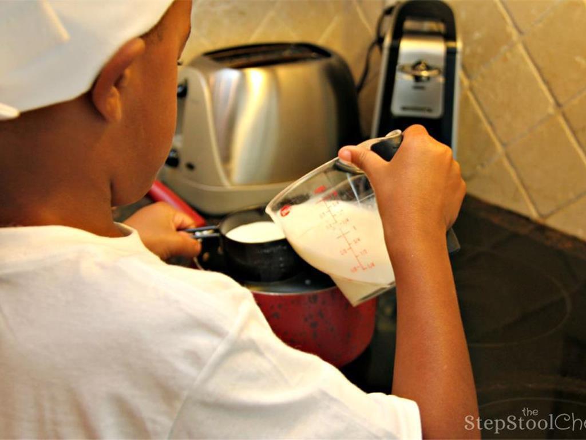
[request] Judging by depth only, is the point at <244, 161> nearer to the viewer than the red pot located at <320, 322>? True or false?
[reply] False
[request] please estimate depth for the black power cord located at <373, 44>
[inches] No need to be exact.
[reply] Its depth is about 52 in.
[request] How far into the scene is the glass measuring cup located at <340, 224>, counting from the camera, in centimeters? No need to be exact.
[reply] The camera is 85 cm from the glass measuring cup located at <340, 224>.
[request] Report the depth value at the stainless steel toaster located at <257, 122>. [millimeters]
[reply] 1135 mm from the camera.
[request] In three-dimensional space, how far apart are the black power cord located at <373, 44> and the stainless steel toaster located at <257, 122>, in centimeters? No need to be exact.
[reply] About 28 cm.
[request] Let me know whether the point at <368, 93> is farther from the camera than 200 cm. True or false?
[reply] False
